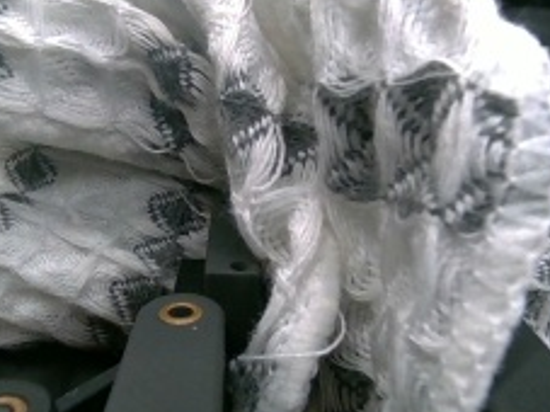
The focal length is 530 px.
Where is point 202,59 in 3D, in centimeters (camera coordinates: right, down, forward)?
(-1.3, -2.6, 9.4)

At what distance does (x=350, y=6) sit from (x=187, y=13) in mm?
33

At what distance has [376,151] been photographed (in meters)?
0.074

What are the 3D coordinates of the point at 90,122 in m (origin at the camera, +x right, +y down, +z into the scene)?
(-0.035, -0.016, 0.097)

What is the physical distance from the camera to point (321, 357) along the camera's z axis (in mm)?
83

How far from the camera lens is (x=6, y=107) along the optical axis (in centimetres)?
9.4

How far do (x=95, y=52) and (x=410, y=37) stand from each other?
0.055 meters

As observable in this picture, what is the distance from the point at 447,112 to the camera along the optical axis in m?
0.064

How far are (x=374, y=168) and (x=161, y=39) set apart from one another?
4.5 cm

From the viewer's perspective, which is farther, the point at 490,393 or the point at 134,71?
the point at 134,71

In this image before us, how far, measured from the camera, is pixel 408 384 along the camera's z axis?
65 millimetres

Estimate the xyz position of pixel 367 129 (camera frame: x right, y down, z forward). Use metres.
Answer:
(0.013, -0.011, 0.076)

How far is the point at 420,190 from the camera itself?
66mm

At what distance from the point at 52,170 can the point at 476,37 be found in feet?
0.285

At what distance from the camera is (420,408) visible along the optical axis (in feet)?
0.208

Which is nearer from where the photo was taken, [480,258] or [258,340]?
[480,258]

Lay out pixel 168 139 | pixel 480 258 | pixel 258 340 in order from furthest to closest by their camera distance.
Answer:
1. pixel 168 139
2. pixel 258 340
3. pixel 480 258

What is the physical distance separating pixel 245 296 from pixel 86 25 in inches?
2.17

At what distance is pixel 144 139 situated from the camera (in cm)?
10.1

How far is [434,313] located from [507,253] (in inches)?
0.42

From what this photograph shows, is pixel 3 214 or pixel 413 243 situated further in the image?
pixel 3 214

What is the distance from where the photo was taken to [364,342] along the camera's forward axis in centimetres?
7.8

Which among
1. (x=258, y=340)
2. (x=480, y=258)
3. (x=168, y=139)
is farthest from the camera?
(x=168, y=139)
